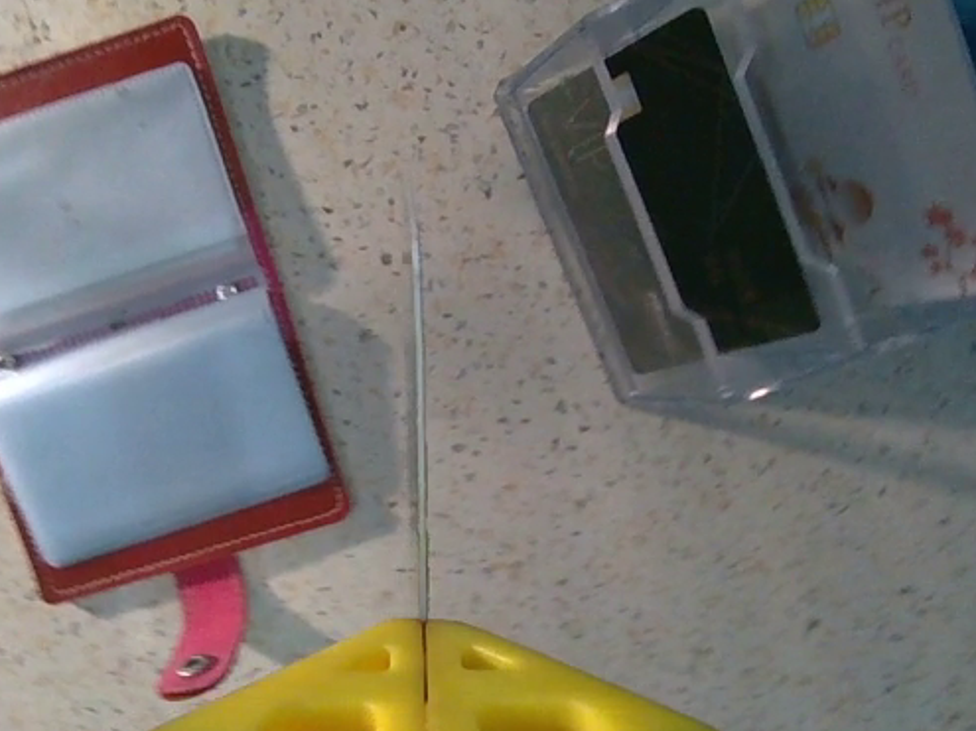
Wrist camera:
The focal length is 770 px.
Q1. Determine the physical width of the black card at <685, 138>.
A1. About 30 millimeters.

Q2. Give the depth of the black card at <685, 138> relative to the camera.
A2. About 196 millimeters.

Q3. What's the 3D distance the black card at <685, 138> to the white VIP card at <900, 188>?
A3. About 53 millimeters.

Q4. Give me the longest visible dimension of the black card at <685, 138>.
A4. About 84 millimeters.

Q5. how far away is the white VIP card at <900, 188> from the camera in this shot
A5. About 187 millimeters.

